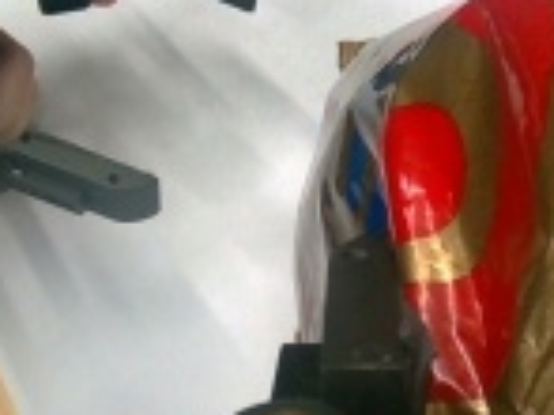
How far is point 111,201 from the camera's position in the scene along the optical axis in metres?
0.241

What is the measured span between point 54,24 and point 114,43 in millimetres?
43

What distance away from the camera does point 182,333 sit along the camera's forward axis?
0.274 metres

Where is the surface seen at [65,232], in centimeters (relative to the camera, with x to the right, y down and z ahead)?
(-7.8, 1.0, 32.2)

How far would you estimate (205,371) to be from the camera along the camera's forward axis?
26.2cm

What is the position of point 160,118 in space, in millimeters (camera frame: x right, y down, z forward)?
(-45, -35, 336)

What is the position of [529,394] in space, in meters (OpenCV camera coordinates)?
(0.022, 0.016, 0.068)

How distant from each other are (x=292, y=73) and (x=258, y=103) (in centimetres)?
1.8

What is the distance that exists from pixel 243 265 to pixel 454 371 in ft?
0.677

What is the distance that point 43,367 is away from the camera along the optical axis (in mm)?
291

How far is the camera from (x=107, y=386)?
0.901ft

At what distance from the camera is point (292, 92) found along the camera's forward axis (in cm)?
31.3

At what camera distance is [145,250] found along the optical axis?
301mm

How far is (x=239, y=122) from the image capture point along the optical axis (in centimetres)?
31.6

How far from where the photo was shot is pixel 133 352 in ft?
0.911
